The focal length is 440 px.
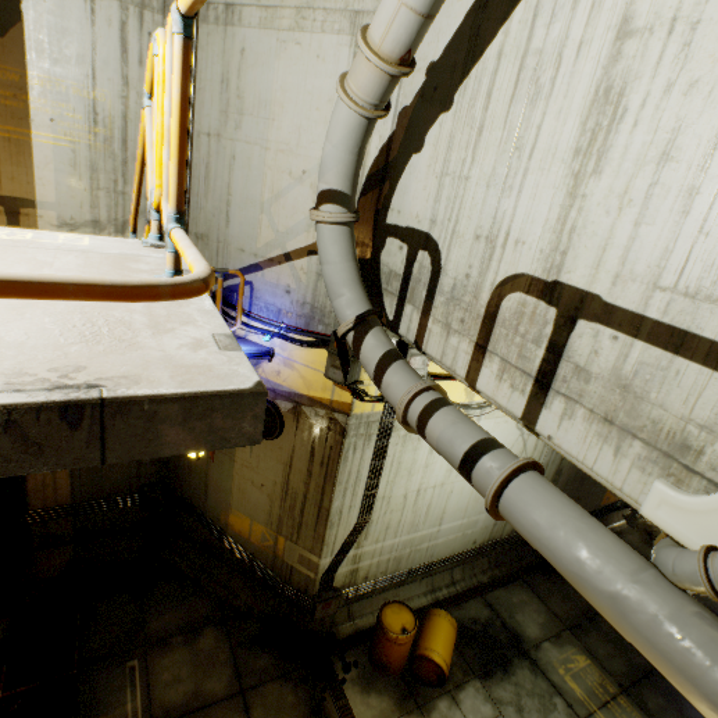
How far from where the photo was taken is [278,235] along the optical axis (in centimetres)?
735

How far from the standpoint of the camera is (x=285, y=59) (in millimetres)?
6471

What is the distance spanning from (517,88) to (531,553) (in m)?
12.4

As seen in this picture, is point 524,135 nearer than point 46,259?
No

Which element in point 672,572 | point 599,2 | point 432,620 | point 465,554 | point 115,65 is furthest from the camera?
point 465,554

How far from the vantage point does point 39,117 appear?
6.81 metres

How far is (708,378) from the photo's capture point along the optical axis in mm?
2946

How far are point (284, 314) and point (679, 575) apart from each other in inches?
248

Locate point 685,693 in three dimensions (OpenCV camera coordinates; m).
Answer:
(1.94, 1.99, 2.67)

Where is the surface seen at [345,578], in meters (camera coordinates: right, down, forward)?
(-0.28, 4.62, 9.55)

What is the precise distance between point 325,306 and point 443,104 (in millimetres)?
3404

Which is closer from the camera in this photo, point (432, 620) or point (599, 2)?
point (599, 2)

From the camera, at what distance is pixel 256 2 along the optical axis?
6.44 metres

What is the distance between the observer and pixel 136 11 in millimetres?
6774

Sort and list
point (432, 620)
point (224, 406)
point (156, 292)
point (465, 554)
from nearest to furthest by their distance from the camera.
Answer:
point (156, 292), point (224, 406), point (432, 620), point (465, 554)

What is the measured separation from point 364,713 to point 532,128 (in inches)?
390

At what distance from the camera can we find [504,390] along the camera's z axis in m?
4.50

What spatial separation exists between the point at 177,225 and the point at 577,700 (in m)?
11.8

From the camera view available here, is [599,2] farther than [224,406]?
Yes

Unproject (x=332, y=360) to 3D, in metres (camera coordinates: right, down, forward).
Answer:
(-0.42, 0.01, 7.10)

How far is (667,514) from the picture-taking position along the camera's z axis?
3.12m

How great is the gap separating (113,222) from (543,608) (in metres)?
13.0

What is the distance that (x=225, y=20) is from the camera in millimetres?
6738
